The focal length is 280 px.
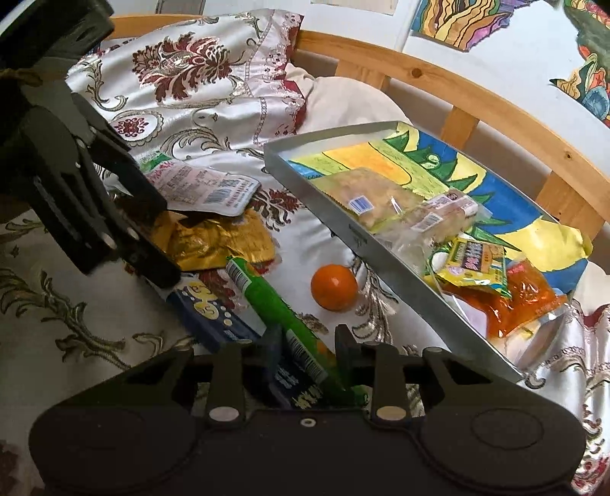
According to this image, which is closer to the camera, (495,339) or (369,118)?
(495,339)

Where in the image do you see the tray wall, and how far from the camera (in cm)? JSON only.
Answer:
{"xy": [381, 251], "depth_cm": 21.1}

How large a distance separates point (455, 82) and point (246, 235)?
1.331 feet

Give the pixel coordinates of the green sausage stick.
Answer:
(278,305)

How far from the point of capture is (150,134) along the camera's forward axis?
0.924 feet

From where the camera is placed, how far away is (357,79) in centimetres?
46.5

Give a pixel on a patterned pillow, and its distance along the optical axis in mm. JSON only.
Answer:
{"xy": [190, 76], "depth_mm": 361}

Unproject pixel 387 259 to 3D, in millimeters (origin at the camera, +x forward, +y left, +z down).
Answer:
(207, -59, -3)

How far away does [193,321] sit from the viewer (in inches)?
5.87

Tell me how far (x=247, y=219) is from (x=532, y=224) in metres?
0.342

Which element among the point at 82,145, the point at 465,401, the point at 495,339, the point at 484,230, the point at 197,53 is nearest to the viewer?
the point at 465,401

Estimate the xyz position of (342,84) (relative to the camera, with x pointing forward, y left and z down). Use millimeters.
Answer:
(447, -63, -329)

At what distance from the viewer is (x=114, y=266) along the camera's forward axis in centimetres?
16.8

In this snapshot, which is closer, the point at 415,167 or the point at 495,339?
the point at 495,339

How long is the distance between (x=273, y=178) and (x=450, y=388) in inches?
12.01

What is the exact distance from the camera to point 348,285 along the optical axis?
0.639 feet

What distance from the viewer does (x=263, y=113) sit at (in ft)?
1.216

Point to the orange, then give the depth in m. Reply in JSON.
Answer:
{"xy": [333, 286], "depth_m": 0.194}

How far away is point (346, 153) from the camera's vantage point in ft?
1.249

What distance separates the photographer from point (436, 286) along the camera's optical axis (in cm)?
17.9

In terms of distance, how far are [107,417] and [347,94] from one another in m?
0.527
